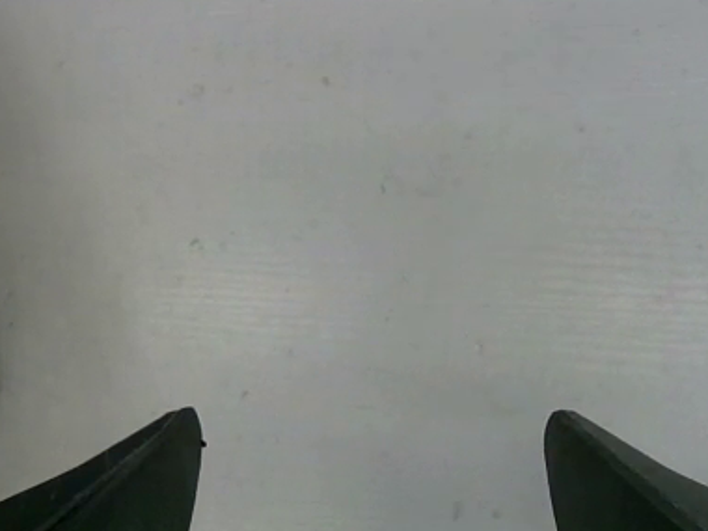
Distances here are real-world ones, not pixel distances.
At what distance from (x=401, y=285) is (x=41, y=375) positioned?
173 mm

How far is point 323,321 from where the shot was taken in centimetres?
30.4

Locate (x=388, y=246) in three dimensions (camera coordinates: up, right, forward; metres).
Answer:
(0.007, 0.014, 0.300)

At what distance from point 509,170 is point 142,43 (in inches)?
6.95

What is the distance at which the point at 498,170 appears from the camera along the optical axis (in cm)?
29.2

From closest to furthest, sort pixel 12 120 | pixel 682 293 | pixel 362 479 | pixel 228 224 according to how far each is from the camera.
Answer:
1. pixel 682 293
2. pixel 362 479
3. pixel 228 224
4. pixel 12 120

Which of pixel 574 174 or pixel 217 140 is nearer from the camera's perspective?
pixel 574 174

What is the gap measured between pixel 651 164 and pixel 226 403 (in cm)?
19.5

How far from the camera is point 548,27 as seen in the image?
0.967ft

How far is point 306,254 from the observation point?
31.0 cm

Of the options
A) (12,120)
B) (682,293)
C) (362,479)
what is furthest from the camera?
(12,120)

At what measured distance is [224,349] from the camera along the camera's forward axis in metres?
0.31

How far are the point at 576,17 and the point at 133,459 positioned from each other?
25.1cm

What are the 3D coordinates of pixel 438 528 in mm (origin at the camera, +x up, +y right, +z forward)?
(-104, 33, 280)

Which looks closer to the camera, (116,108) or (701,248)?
(701,248)

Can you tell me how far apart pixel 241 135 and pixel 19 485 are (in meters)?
0.19

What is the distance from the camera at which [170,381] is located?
0.32 meters

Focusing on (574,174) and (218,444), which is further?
(218,444)

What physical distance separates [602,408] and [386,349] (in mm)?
87

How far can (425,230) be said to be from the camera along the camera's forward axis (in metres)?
0.30

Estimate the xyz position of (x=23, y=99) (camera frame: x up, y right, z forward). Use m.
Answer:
(0.077, -0.156, 0.358)

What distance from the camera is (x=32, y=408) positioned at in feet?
1.10

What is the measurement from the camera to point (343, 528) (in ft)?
0.95
